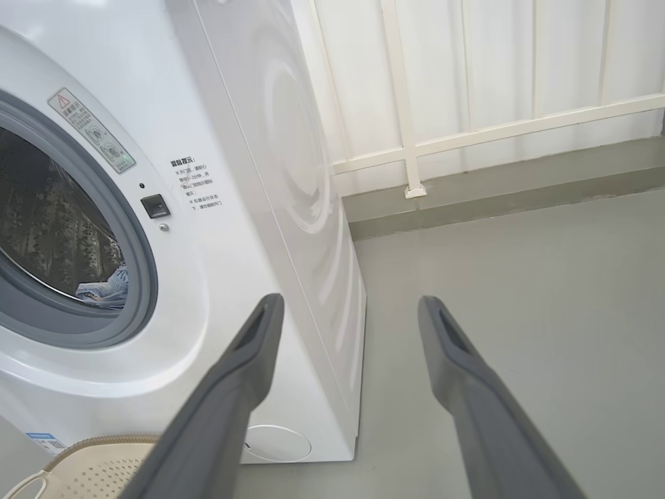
depth to the point at (370, 398) (cm): 61.9
depth to the point at (165, 290) (cm): 39.1
depth to the point at (287, 264) (cm): 37.4
depth to the point at (233, 206) (cm): 30.3
depth to the point at (289, 290) (cm): 36.8
depth to the point at (384, 75) (cm): 100.0
depth at the point at (395, 477) (cm): 49.3
